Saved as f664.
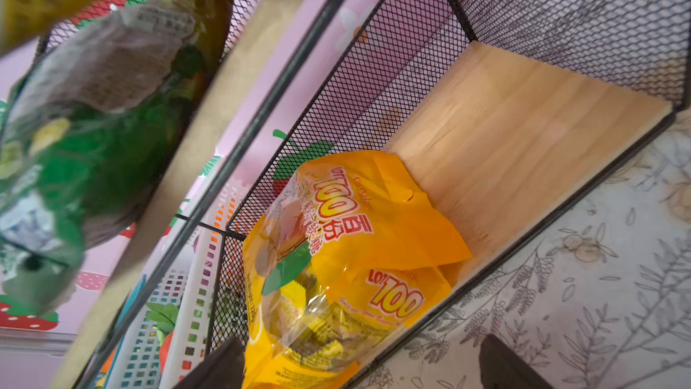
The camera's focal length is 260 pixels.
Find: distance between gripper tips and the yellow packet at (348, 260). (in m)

Approx. 0.046 meters

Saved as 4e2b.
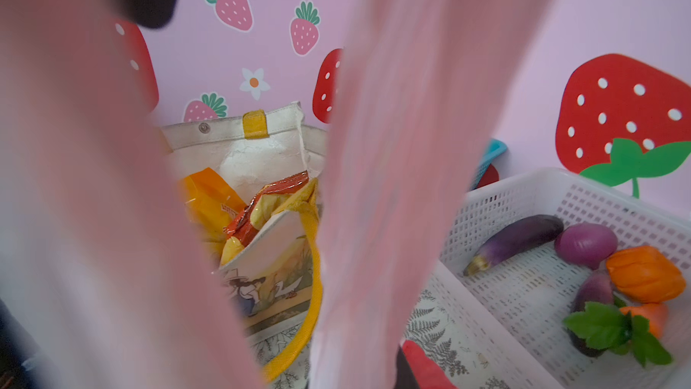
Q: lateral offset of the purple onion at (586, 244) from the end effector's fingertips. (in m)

Right: 0.332 meters

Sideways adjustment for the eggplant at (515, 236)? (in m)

Right: 0.252 meters

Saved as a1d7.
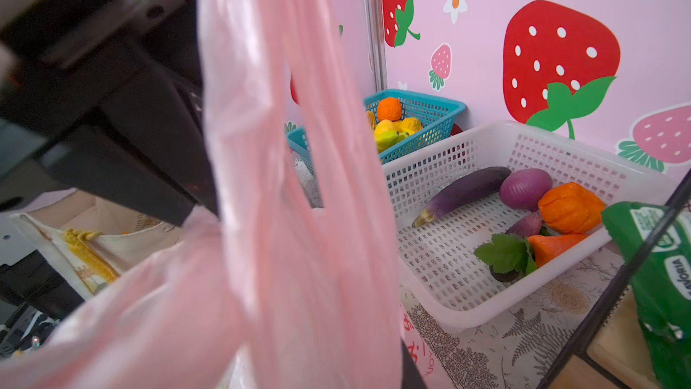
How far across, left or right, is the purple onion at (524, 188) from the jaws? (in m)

Right: 0.259 meters

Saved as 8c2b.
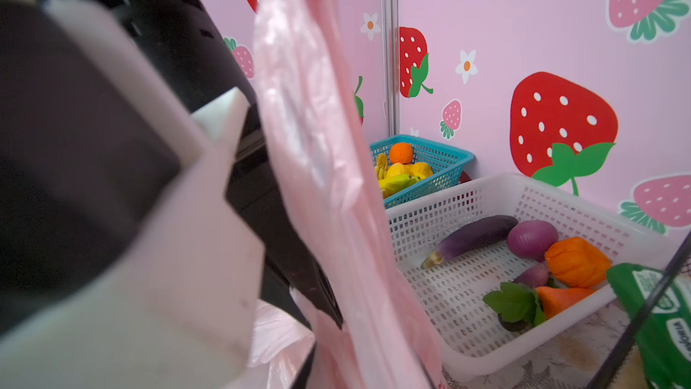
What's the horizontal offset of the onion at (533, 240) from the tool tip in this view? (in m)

Right: 0.282 meters

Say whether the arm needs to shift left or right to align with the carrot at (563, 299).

Right

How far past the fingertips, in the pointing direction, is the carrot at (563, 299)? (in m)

Approx. 0.170 meters

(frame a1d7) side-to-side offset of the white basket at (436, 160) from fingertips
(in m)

Right: 0.137 meters

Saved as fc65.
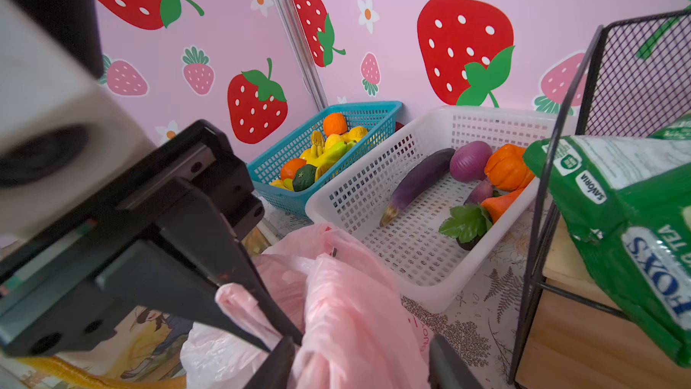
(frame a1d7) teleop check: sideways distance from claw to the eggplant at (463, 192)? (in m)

Right: 0.183 meters

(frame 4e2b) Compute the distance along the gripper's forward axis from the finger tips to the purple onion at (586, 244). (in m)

Approx. 0.244 meters

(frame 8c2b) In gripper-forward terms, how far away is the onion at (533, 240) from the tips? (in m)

Approx. 0.281 meters

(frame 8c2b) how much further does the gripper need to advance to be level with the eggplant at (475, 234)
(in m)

Approx. 0.330 meters

